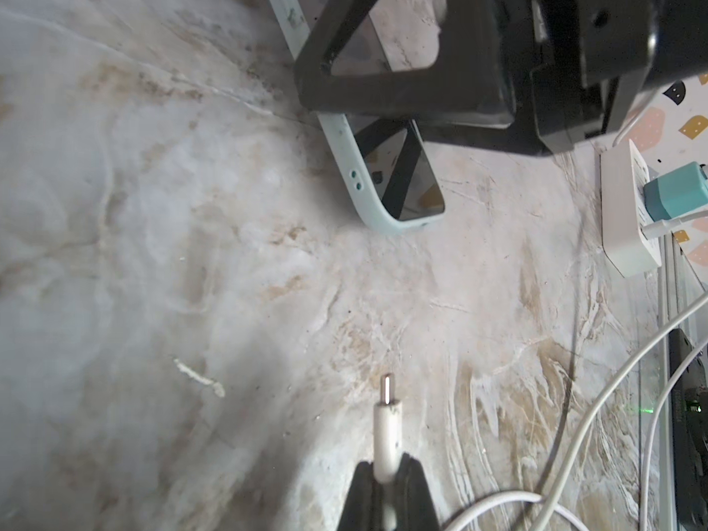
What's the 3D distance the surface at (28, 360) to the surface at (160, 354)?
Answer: 1.0 inches
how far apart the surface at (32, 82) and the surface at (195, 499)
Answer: 4.7 inches
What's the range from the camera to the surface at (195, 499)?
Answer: 3.7 inches
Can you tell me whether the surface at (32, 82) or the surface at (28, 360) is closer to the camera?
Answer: The surface at (28, 360)
